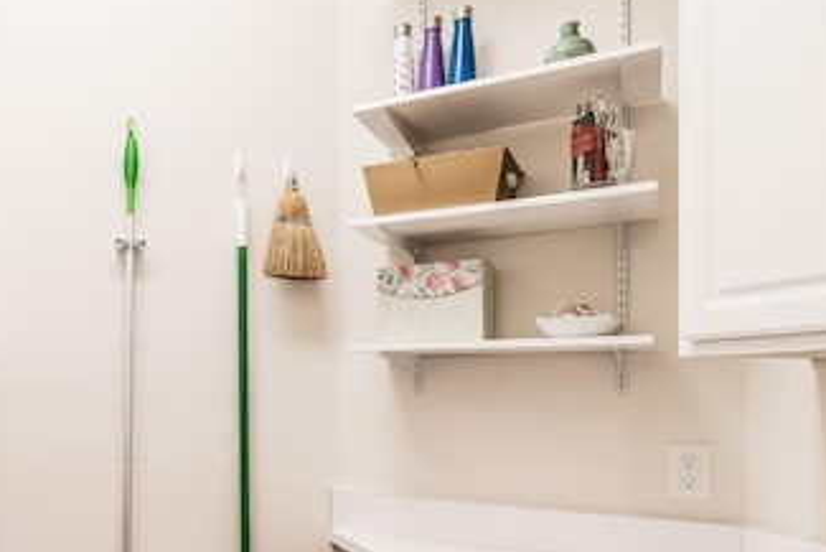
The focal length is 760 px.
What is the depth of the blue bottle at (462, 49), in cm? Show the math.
Edges: (461, 7), (465, 82)
Physical size ≈ 17.2 cm
Size in the image = √((465 − 461)² + (82 − 7)²) = 75 px
Distance = focal length × physical size ÷ size in the image = 760 × 17.2 ÷ 75 = 174.3 cm
